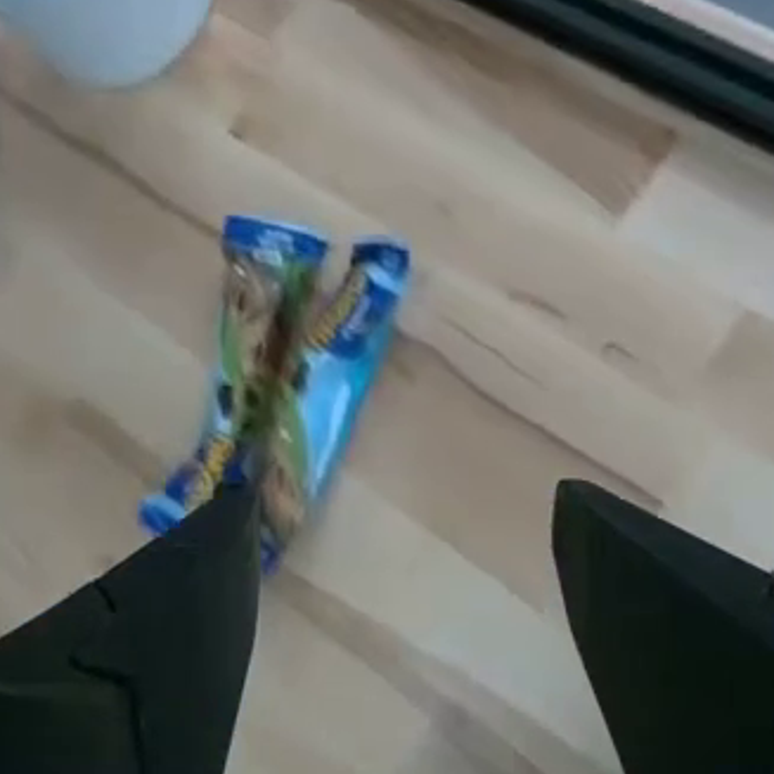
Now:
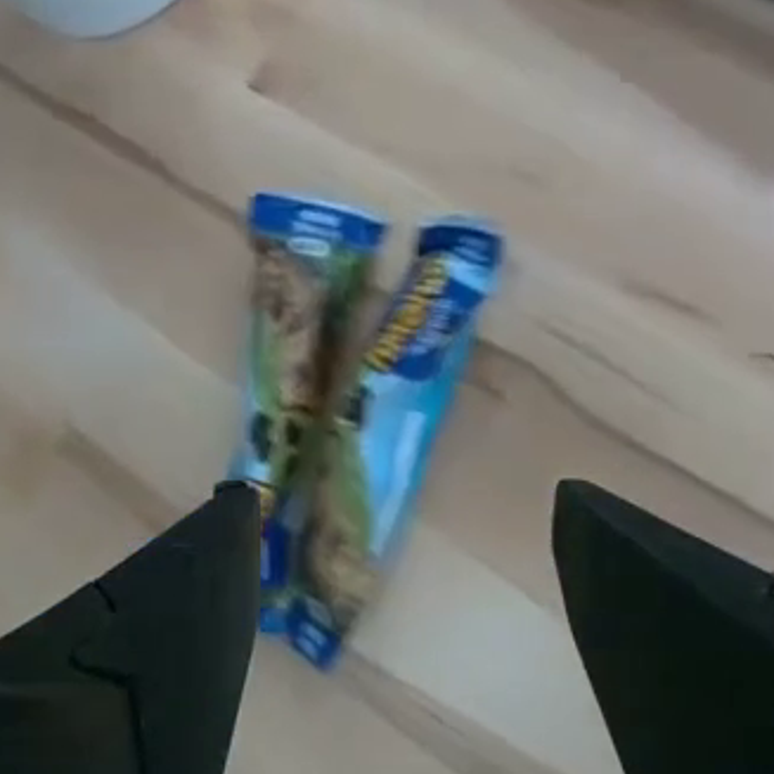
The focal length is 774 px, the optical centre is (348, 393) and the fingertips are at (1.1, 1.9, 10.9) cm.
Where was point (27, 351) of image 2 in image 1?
[43, 335]
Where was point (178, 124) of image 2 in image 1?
[172, 160]
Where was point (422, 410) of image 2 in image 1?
[350, 382]
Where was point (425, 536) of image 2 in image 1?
[348, 479]
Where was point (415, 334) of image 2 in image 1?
[345, 324]
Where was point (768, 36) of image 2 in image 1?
[617, 108]
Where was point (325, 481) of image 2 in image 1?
[274, 435]
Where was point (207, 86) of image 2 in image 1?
[196, 131]
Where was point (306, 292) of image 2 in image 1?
[264, 292]
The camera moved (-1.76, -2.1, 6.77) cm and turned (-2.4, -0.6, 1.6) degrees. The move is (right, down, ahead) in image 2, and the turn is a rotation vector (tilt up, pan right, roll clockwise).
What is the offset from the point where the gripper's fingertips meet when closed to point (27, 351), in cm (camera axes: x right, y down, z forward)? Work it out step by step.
Same point in image 1: (43, 335)
Lens distortion: small
Without the rotation = (43, 335) rotated by (2.4, 0.6, -1.6) degrees = (49, 311)
Shift in y = 311 - 351 = -40 px
Pixels from centre = 311 - 393 = -82 px
Depth = (focal length · move down - pixels from centre · move ahead) / shift = (774 · (-2.1) - (-82) · 6.77) / (-40) = (-1625.4 - (-555.14)) / (-40) = -1070.26 / (-40) = 26.8 cm
Right of the camera = (x - centre x) · depth / focal length = (27 - 348) · 26.8 / 774 = -11.1 cm
Down from the camera = (y - centre y) · depth / focal length = (351 - 393) · 26.8 / 774 = -1.5 cm
Offset = (right, down, depth) - fingertips = (-11.1, -1.5, 26.8) - (1.1, 1.9, 10.9) = (-12.2, -3.4, 15.9) cm
Between the fingers? no
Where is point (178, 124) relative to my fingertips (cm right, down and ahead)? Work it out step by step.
Same point in image 1: (172, 160)
Lens distortion: small
Without the rotation = (172, 160) rotated by (2.4, 0.6, -1.6) degrees = (171, 130)
Shift in x = 171 - 178 = -7 px, too small to triangulate
Depth ≈ 27.1 cm
Right of the camera = (x - centre x) · depth / focal length = (178 - 348) · 27.1 / 774 = -6.0 cm
Down from the camera = (y - centre y) · depth / focal length = (124 - 393) · 27.1 / 774 = -9.4 cm
Offset = (right, down, depth) - fingertips = (-6.0, -9.4, 27.1) - (1.1, 1.9, 10.9) = (-7.1, -11.3, 16.2) cm
Between the fingers? no
